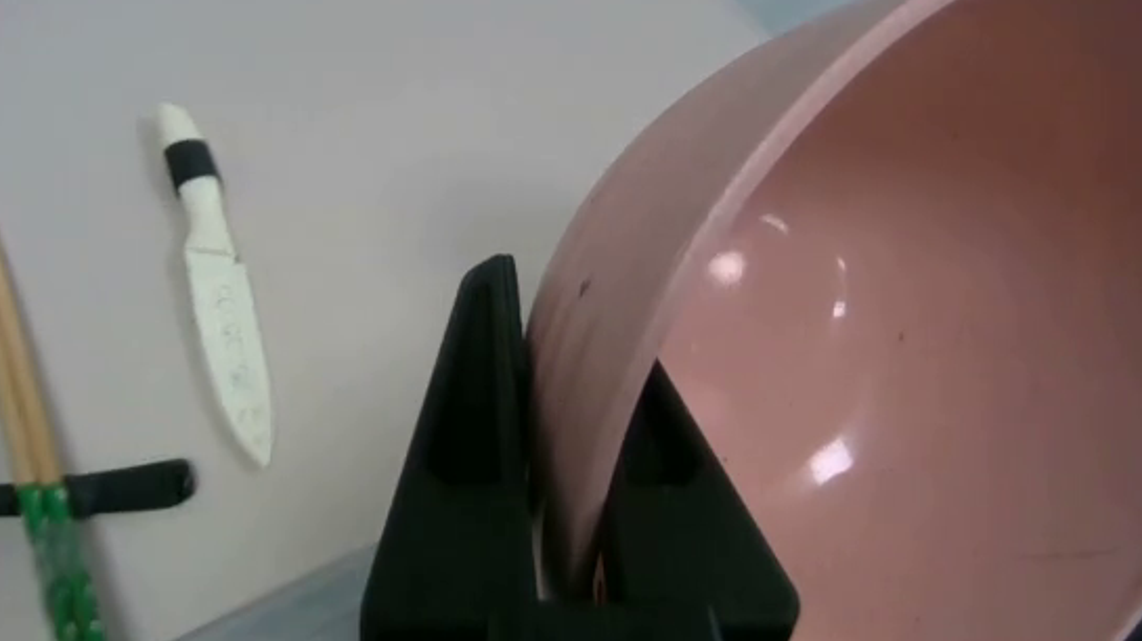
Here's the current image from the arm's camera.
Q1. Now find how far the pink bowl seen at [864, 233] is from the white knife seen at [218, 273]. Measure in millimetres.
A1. 280 millimetres.

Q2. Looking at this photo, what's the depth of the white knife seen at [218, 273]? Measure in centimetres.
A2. 33.3 centimetres.

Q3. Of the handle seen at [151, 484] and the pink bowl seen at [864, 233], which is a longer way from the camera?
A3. The handle.

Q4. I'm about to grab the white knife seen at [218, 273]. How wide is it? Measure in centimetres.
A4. 2.6 centimetres.

